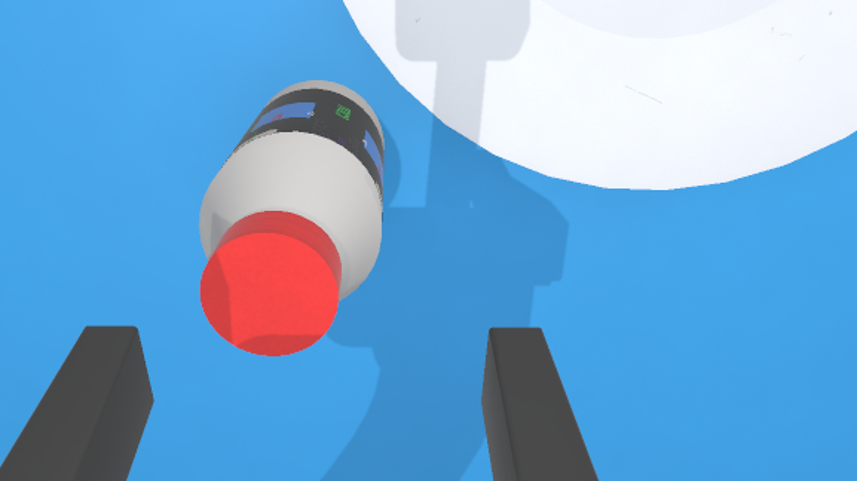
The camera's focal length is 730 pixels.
Q1. how far left-right is the bottle at <293, 218> relative to the hand
Answer in a sentence.
A1. That's 0.9 cm left.

Q2. Point <817, 337>, relative to the gripper: left side or right side? Tell me briefly.
A2. Right!

Q3. left or right of the gripper, point <689, 165>? Tell me briefly.
A3. My answer: right.

Q4. How far should I advance the hand so its fingertips are level with point <817, 337>? Tell me briefly.
A4. Around 13.7 cm forward.

